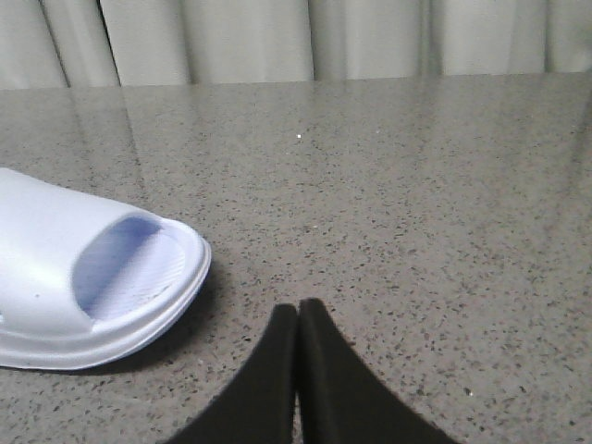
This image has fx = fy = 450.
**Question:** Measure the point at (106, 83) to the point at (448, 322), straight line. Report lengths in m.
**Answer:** 0.580

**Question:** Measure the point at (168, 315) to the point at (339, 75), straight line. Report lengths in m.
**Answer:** 0.487

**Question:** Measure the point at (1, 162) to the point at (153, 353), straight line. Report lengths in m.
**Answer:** 0.304

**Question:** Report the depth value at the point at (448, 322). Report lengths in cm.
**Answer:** 20.6

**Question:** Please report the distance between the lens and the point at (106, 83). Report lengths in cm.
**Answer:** 62.5

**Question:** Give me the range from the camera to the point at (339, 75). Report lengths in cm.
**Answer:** 60.4

